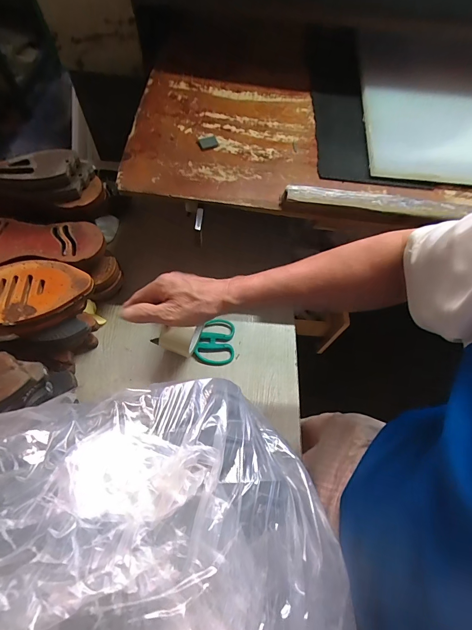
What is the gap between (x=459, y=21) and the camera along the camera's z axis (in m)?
0.542

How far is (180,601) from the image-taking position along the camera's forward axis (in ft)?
0.634

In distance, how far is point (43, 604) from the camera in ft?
0.591

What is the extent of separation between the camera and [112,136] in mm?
864

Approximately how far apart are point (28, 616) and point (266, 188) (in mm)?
550

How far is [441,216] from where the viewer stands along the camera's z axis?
50.7cm

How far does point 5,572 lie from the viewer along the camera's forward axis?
0.601 feet

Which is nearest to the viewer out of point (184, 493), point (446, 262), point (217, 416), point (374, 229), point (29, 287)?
point (184, 493)

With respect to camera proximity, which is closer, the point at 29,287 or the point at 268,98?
the point at 29,287

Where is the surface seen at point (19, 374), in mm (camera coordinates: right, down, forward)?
(-279, 76, 420)

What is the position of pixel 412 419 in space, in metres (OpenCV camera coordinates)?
(0.206, 0.122, 0.380)

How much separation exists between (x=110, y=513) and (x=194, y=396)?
0.098 m

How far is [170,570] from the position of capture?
200 millimetres

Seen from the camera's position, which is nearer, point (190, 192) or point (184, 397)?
point (184, 397)

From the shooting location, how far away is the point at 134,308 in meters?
0.391

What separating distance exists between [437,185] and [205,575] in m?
0.635

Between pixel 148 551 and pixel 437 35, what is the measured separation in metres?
0.828

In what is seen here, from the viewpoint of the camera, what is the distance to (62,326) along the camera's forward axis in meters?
0.495

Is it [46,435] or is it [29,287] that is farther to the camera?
[29,287]

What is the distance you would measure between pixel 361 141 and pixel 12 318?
653 millimetres

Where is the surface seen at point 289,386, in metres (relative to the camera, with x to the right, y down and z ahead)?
(0.098, 0.130, 0.596)

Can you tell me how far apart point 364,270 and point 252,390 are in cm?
30.9

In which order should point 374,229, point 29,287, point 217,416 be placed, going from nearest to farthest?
point 217,416 < point 29,287 < point 374,229
